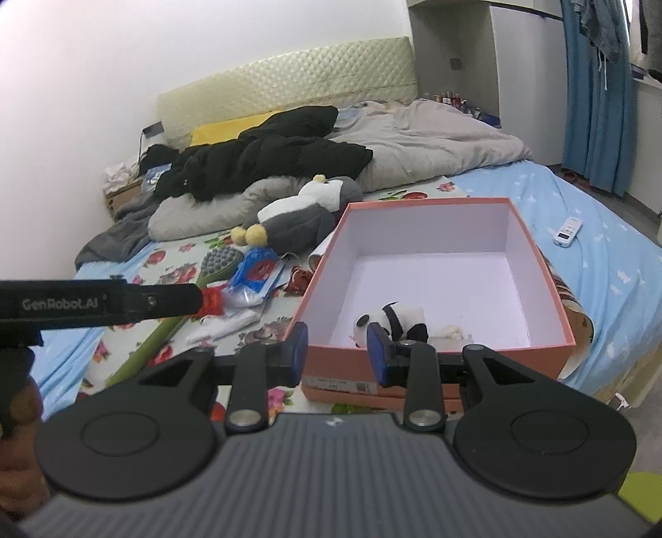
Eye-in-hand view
**Can you measure the remote seen at (569, 232) to the panda seen at (393, 319), in millimeters? Number only.**
473

**Figure out whether the remote seen at (569, 232) or the panda seen at (393, 319) is nearer the camera.**
panda

**Would you say the spot at pixel (572, 190) sits under 300 mm away from the camera? True or false?**
false

**What's the spatial distance between the spot at pixel (305, 262) and the spot at pixel (400, 139), in millimeters? Number only.**
604

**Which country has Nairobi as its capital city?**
Kenya

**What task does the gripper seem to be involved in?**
It seems to be picking up a small stuffed toy from a box or placing it there.

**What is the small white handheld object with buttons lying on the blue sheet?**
It is a remote control.

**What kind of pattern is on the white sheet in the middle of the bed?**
Colourful flowers and fruit with green leaves

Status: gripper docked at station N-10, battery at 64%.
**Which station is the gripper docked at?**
The gripper is docked at station N-10.

